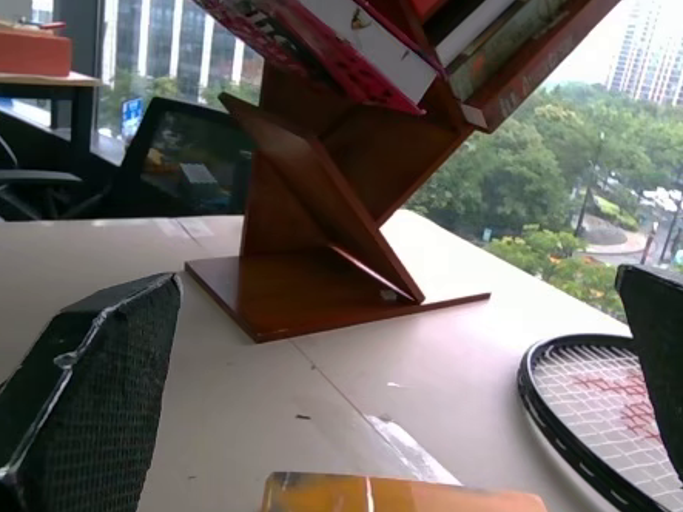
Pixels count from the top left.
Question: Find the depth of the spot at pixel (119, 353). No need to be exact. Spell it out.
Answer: seventy-nine millimetres

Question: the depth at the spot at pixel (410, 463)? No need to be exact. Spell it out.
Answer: three hundred sixty-nine millimetres

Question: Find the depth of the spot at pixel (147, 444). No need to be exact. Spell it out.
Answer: eighty-seven millimetres

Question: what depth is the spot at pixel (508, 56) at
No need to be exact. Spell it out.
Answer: five hundred seven millimetres

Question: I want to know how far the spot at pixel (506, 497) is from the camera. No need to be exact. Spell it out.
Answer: three hundred nine millimetres

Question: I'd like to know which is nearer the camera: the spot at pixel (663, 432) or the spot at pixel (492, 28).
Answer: the spot at pixel (663, 432)

